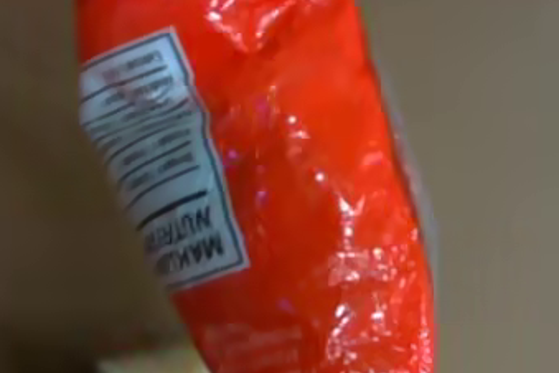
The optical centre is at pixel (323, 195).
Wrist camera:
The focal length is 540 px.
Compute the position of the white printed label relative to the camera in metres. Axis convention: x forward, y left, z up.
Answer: [0.064, 0.020, 0.006]
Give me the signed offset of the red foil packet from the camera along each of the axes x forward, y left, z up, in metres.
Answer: [0.062, 0.005, -0.002]
